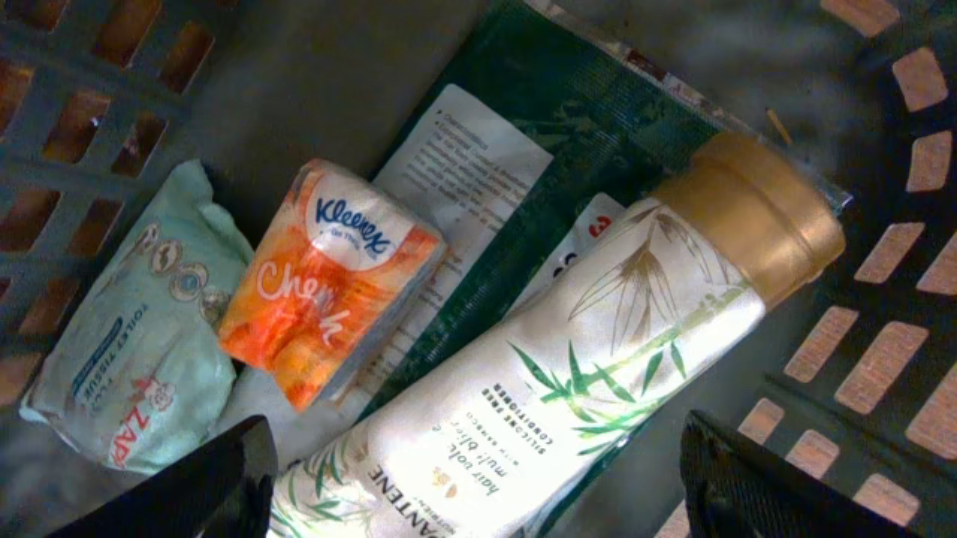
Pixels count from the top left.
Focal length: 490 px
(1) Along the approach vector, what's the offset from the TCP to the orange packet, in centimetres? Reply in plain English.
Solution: 7.2 cm or so.
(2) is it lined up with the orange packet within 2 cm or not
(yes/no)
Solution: No.
